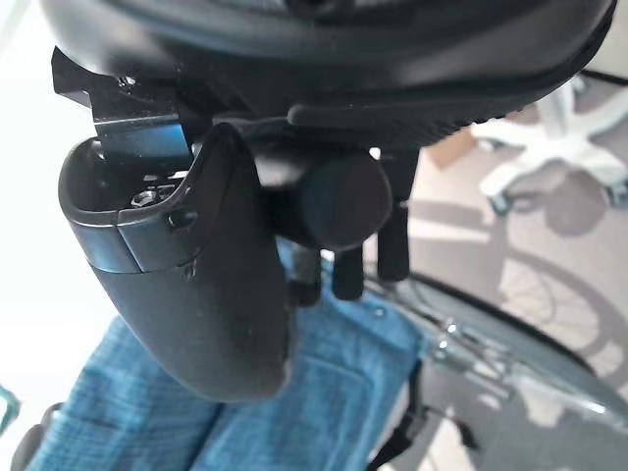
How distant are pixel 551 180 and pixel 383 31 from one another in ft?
3.139

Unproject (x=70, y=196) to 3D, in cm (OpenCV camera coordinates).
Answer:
(-4.3, -0.8, 5.3)

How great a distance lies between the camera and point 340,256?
0.451 feet

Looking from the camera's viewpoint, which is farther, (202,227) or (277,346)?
(277,346)

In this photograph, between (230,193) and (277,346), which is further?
(277,346)

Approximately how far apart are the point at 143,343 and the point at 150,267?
2.8 centimetres

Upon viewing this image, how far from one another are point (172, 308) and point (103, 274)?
0.047 feet

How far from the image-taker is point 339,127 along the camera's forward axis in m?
0.061

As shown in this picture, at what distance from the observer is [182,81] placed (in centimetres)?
5.1

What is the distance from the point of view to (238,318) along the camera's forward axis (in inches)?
2.78

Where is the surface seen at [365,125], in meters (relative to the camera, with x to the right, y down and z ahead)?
(0.011, -0.024, 0.061)

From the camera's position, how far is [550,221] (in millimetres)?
760

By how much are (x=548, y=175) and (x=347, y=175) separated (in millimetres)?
935

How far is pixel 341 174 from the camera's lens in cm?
7.3

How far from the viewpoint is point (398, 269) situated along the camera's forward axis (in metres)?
0.148

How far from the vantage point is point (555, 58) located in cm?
5.1

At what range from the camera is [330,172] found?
72 mm

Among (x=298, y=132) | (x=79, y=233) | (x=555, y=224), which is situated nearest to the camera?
(x=79, y=233)

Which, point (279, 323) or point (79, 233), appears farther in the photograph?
point (279, 323)

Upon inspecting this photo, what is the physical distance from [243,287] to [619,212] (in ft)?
3.254

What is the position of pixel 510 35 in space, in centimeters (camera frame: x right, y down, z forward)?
(3.0, -3.1, 4.4)

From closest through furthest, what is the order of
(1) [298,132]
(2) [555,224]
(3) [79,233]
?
(3) [79,233] < (1) [298,132] < (2) [555,224]
